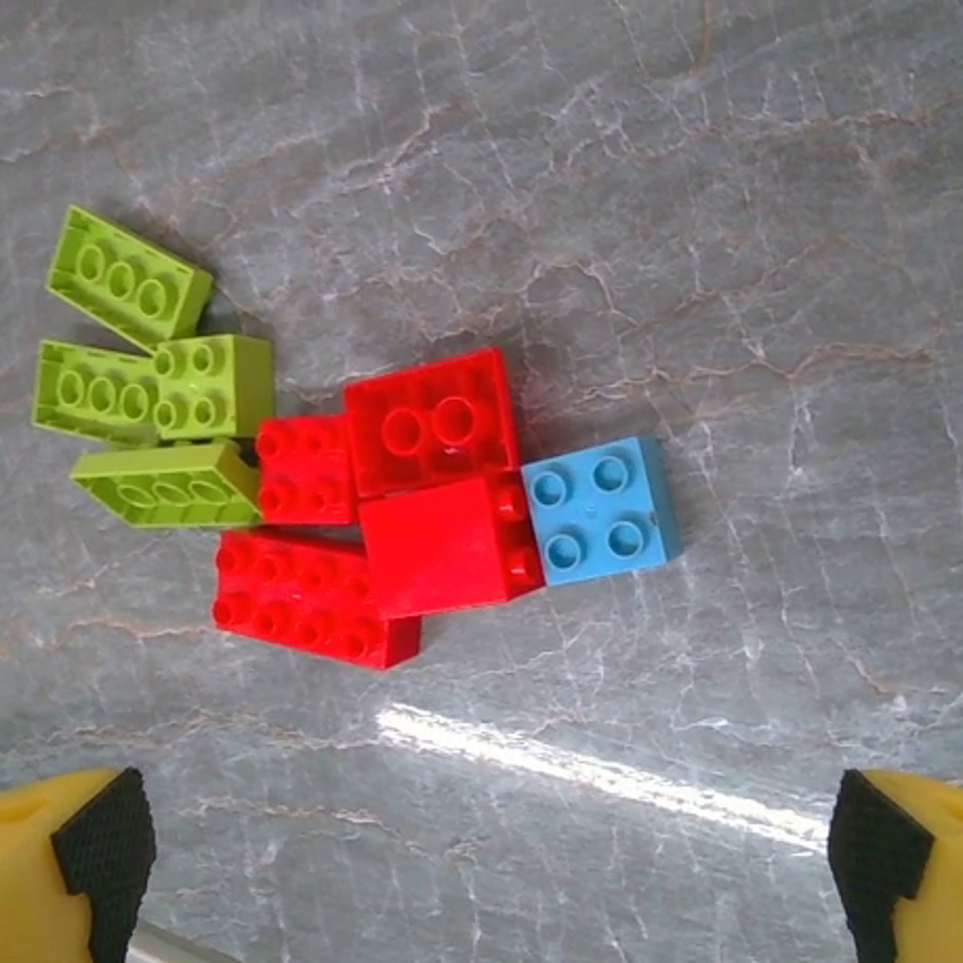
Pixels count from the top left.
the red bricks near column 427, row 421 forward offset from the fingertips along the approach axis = 14 centimetres.
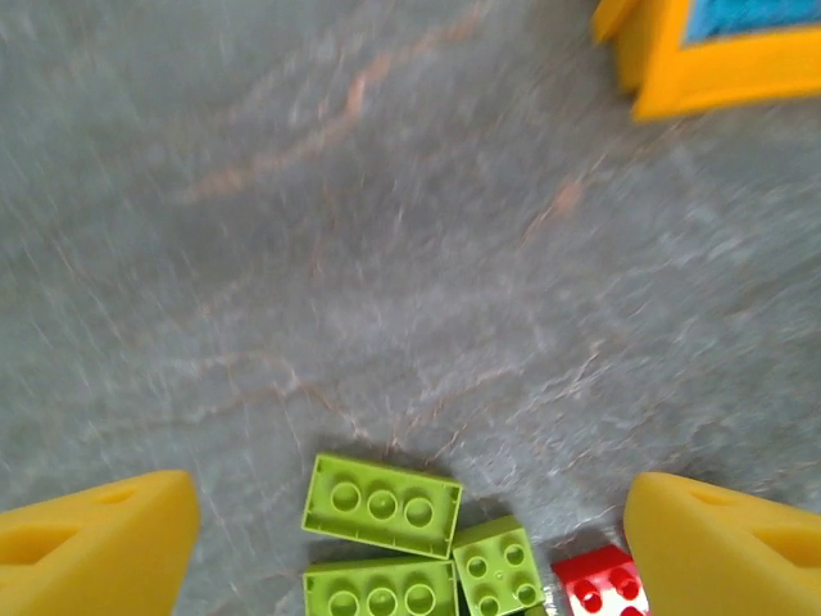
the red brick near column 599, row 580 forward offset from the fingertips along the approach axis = 7 centimetres.
